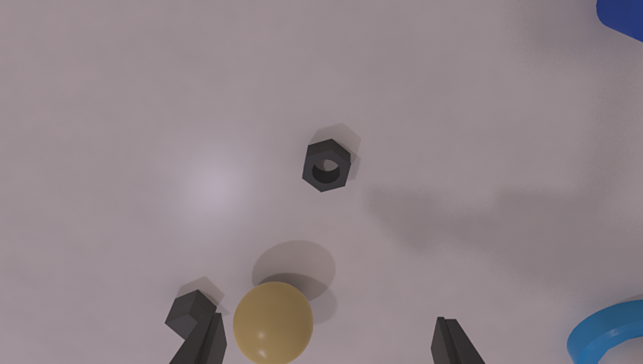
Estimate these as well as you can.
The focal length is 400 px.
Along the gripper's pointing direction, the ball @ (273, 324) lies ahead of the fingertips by 84mm.
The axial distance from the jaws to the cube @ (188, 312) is 110mm.
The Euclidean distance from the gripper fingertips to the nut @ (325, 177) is 119mm.
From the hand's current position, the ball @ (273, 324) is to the left.
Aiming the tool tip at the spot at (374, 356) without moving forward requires 40mm to the right and 199mm down.
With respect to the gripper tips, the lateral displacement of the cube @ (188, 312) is 102mm to the left.
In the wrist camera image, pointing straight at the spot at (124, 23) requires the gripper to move up.
